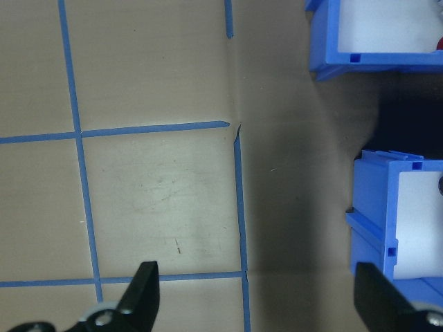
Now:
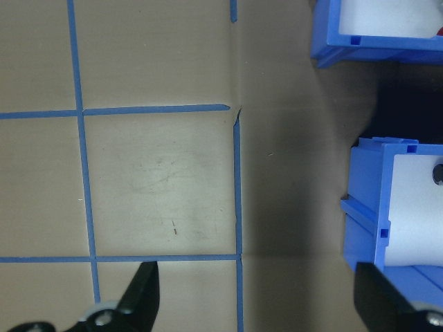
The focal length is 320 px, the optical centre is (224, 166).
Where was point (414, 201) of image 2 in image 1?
[421, 213]
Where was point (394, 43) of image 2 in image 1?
[395, 59]
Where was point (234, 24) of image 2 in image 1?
[231, 40]
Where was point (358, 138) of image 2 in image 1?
[361, 151]
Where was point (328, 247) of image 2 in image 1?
[334, 261]
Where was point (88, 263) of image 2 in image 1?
[93, 285]
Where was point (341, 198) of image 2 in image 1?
[346, 211]
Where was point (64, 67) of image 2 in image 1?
[61, 89]
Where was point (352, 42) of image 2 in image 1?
[352, 60]
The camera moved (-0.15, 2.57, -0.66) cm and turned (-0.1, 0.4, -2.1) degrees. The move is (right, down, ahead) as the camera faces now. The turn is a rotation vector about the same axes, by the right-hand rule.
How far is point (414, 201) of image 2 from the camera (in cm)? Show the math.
Same point in image 1: (421, 213)
Lens distortion: small
Corrected for the turn = (421, 213) rotated by (0.1, -0.4, 2.1) degrees = (416, 219)
Parallax in y = 219 - 201 = 18 px
Pixels from centre = 219 - 166 = 53 px
Depth = (focal length · move down - pixels from centre · move ahead) / parallax = (320 · 2.57 - 53 · (-0.66)) / 18 = (822.4 - (-34.98)) / 18 = 857.38 / 18 = 47.6 cm
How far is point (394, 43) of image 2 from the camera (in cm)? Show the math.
Same point in image 1: (395, 59)
Lens distortion: small
Corrected for the turn = (395, 59) rotated by (0.1, -0.4, 2.1) degrees = (396, 65)
Parallax in y = 65 - 43 = 22 px
Pixels from centre = 65 - 166 = -101 px
Depth = (focal length · move down - pixels from centre · move ahead) / parallax = (320 · 2.57 - (-101) · (-0.66)) / 22 = (822.4 - 66.66) / 22 = 755.74 / 22 = 34.4 cm
